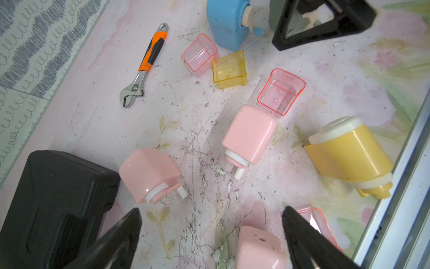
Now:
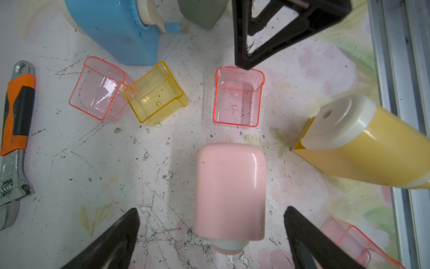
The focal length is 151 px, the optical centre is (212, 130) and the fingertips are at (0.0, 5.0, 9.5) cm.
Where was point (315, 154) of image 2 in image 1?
[315, 149]
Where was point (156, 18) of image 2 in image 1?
[250, 23]
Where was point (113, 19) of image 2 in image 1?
[227, 18]
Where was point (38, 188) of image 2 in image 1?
[146, 95]
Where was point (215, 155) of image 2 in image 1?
[249, 110]
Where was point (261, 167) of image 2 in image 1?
[271, 128]
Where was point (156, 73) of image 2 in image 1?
[234, 57]
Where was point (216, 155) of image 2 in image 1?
[250, 110]
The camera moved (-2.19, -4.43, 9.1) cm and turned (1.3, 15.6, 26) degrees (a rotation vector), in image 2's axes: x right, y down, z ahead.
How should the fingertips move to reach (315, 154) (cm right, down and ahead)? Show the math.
Same point in image 1: (315, 149)
Lens distortion: small
Corrected for the turn = (315, 149) rotated by (-1.3, -15.6, -26) degrees = (263, 117)
Parallax in x = 263 − 315 = -52 px
Pixels from centre = 263 − 212 = 51 px
Depth = (focal length × move right − pixels from centre × move ahead) / parallax = (151 × (-2.19) − 51 × 9.1) / (-52) = (-330.69 − 464.1) / (-52) = -794.79 / (-52) = 15.3 cm
Right of the camera = (x − centre x) × depth / focal length = (315 − 212) × 15.3 / 151 = 10.4 cm
Down from the camera = (y − centre y) × depth / focal length = (154 − 130) × 15.3 / 151 = 2.4 cm
From the fingertips = (right, down, depth) − fingertips = (10.4, 2.4, 15.3) − (0.0, 5.0, 9.5) = (10.4, -2.6, 5.8) cm
Would closing now pinch that exact spot? no
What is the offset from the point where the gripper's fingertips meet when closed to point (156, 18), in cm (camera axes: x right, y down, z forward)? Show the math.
Same point in image 1: (250, 23)
Lens distortion: small, but non-square pixels can throw off triangulation
Depth ≈ 16.5 cm
Right of the camera ≈ -6.1 cm
Down from the camera ≈ -11.5 cm
From the fingertips = (right, down, depth) − fingertips = (-6.1, -11.5, 16.5) − (0.0, 5.0, 9.5) = (-6.1, -16.5, 7.0) cm
Would closing now pinch that exact spot? no
